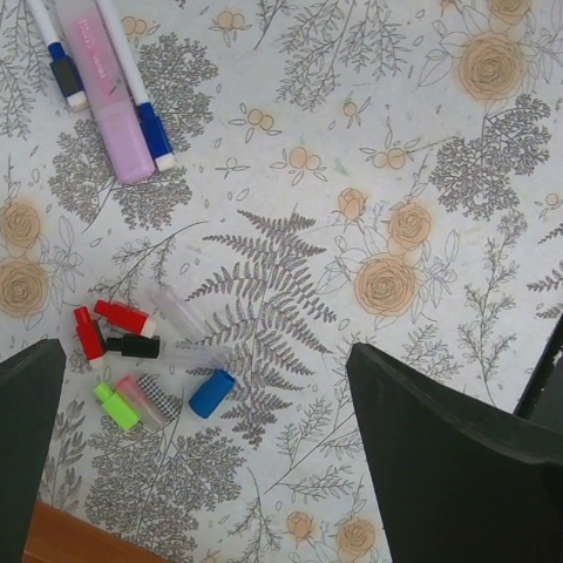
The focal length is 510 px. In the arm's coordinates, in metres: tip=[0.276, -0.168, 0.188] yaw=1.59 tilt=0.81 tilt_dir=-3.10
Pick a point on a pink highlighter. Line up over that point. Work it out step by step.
Pink highlighter: pixel (82, 24)
Going straight down, the gripper lands at: (217, 298)
Offset right in the image: about -0.081 m
Offset up in the image: about 0.166 m
Image right, in the arm's axes = (cos(yaw), sin(yaw)) = (cos(1.59), sin(1.59)) = (-0.019, 1.000)
Image up, in the arm's axes = (-sin(yaw), cos(yaw)) = (-1.000, -0.019)
Move = offset right * image right + offset up * image up = -0.081 * (-0.019, 1.000) + 0.166 * (-1.000, -0.019) = (-0.164, -0.084) m
New position = tip + move = (0.276, -0.168) + (-0.164, -0.084) = (0.112, -0.252) m
Distance to move = sqrt((-0.164)^2 + (-0.084)^2) = 0.184 m
Already lined up (within 0.02 m)? 0.184 >= 0.02, so no
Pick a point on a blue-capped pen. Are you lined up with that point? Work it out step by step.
Blue-capped pen: pixel (158, 143)
Going straight down, the gripper lands at: (217, 298)
Offset right in the image: about -0.035 m
Offset up in the image: about 0.095 m
Image right, in the arm's axes = (cos(yaw), sin(yaw)) = (cos(1.59), sin(1.59)) = (-0.019, 1.000)
Image up, in the arm's axes = (-sin(yaw), cos(yaw)) = (-1.000, -0.019)
Move = offset right * image right + offset up * image up = -0.035 * (-0.019, 1.000) + 0.095 * (-1.000, -0.019) = (-0.094, -0.037) m
New position = tip + move = (0.276, -0.168) + (-0.094, -0.037) = (0.182, -0.205) m
Distance to move = sqrt((-0.094)^2 + (-0.037)^2) = 0.101 m
Lined up (within 0.02 m)? 0.101 >= 0.02, so no
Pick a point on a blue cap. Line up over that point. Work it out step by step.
Blue cap: pixel (217, 387)
Going straight down, the gripper lands at: (217, 298)
Offset right in the image: about 0.001 m
Offset up in the image: about -0.056 m
Image right, in the arm's axes = (cos(yaw), sin(yaw)) = (cos(1.59), sin(1.59)) = (-0.019, 1.000)
Image up, in the arm's axes = (-sin(yaw), cos(yaw)) = (-1.000, -0.019)
Move = offset right * image right + offset up * image up = 0.001 * (-0.019, 1.000) + (-0.056) * (-1.000, -0.019) = (0.056, 0.002) m
New position = tip + move = (0.276, -0.168) + (0.056, 0.002) = (0.332, -0.166) m
Distance to move = sqrt(0.056^2 + 0.002^2) = 0.056 m
Already lined up (within 0.02 m)? 0.056 >= 0.02, so no
